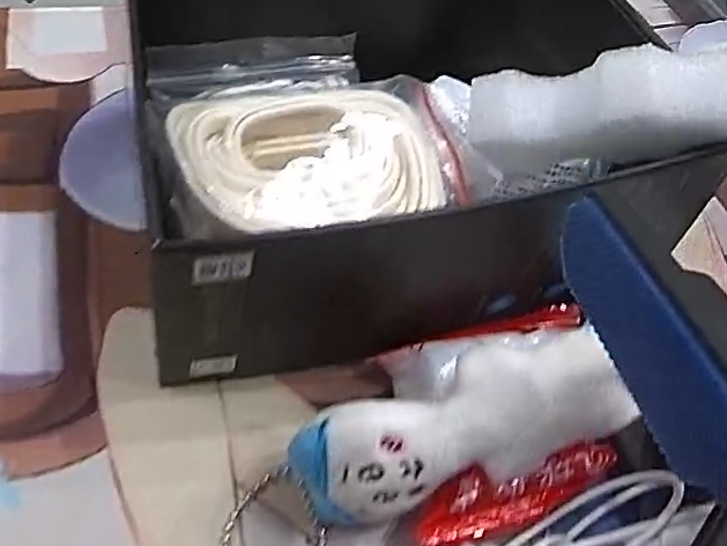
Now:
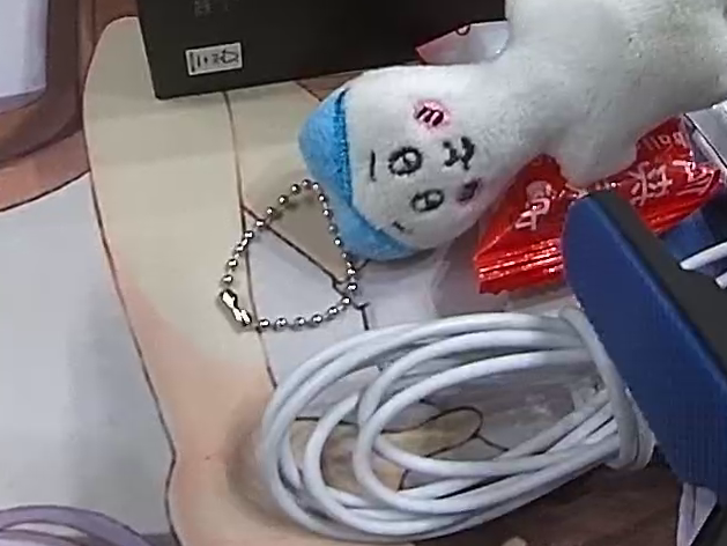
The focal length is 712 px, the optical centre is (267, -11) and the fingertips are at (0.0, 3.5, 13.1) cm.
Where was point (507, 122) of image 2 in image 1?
[449, 450]
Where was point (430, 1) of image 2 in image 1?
[392, 320]
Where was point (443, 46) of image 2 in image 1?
[400, 359]
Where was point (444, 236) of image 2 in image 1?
[396, 513]
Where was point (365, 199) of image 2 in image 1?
[338, 494]
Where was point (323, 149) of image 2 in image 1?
[307, 460]
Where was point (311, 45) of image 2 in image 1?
[291, 353]
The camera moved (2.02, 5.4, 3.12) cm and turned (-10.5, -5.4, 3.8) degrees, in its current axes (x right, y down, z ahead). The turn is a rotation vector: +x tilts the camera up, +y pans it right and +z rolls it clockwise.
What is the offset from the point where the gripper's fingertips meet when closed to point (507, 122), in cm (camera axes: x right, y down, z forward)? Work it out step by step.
Match in image 1: (449, 450)
Lens distortion: too large to triangulate
Estimated depth ≈ 11.6 cm
Right of the camera ≈ 4.1 cm
Down from the camera ≈ 2.3 cm
Offset = (right, down, depth) − fingertips = (4.1, 2.3, 11.6) − (0.0, 3.5, 13.1) = (4.1, -1.2, -1.5) cm
Would the fingertips close on that exact spot? maybe
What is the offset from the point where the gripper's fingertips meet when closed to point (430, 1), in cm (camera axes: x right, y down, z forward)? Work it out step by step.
Match in image 1: (392, 320)
Lens distortion: too large to triangulate
Estimated depth ≈ 16.1 cm
Right of the camera = (x − centre x) × depth / focal length = (430 − 267) × 16.1 / 712 = 3.7 cm
Down from the camera = (y − centre y) × depth / focal length = (1 − (-11)) × 16.1 / 712 = 0.3 cm
Offset = (right, down, depth) − fingertips = (3.7, 0.3, 16.1) − (0.0, 3.5, 13.1) = (3.7, -3.2, 3.0) cm
Would the fingertips close on that exact spot? no
